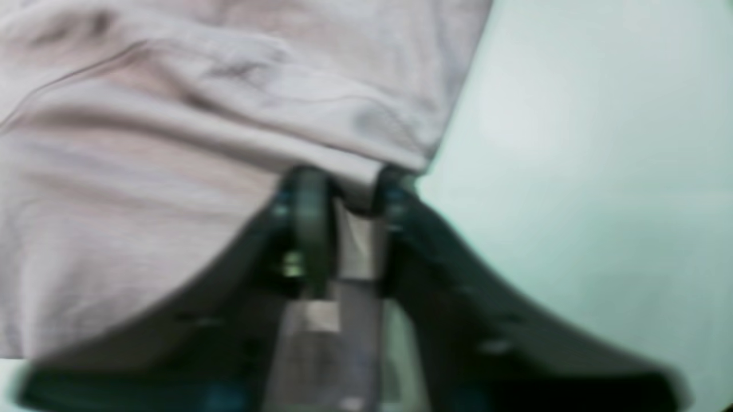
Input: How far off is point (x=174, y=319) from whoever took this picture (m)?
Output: 0.055 m
